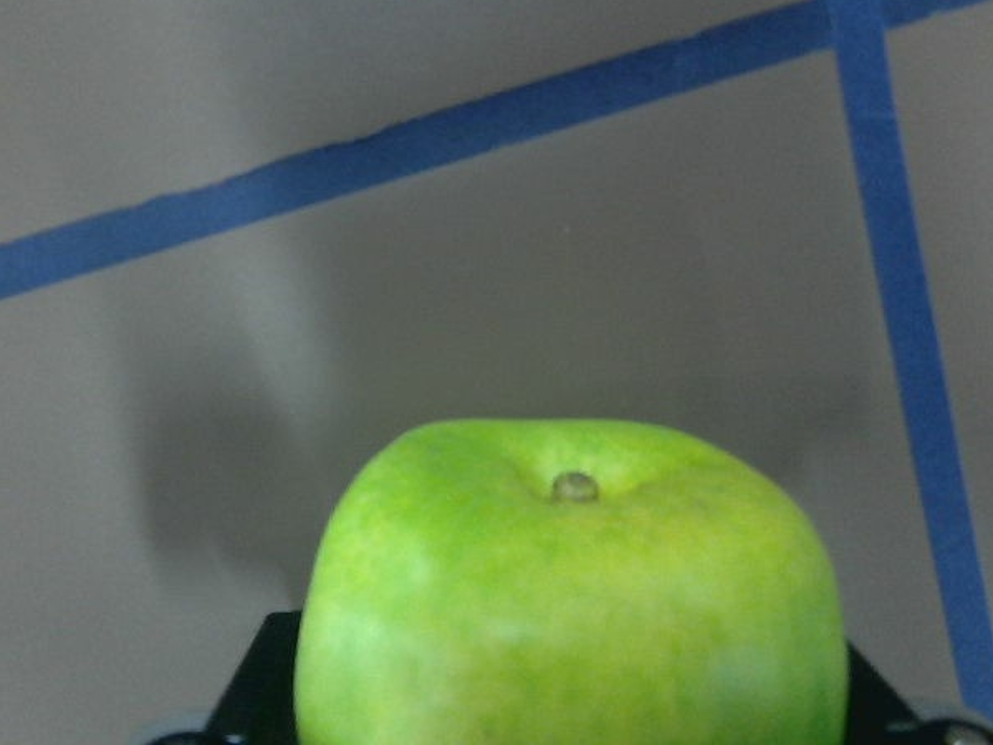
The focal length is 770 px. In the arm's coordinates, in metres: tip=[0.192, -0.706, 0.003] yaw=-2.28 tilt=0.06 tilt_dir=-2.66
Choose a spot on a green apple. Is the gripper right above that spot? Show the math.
Green apple: at (530, 580)
Spot straight below the gripper: (534, 612)
Offset right in the image: about -0.007 m
Offset up in the image: about 0.034 m
Image right, in the arm's axes = (cos(yaw), sin(yaw)) = (cos(-2.28), sin(-2.28)) = (-0.651, -0.759)
Image up, in the arm's axes = (-sin(yaw), cos(yaw)) = (0.759, -0.651)
Move = offset right * image right + offset up * image up = -0.007 * (-0.651, -0.759) + 0.034 * (0.759, -0.651) = (0.030, -0.017) m
Target = tip + move = (0.192, -0.706) + (0.030, -0.017) = (0.222, -0.723) m
Length of the move = sqrt(0.030^2 + (-0.017)^2) = 0.034 m
Lined up (within 0.02 m)? 0.034 >= 0.02, so no
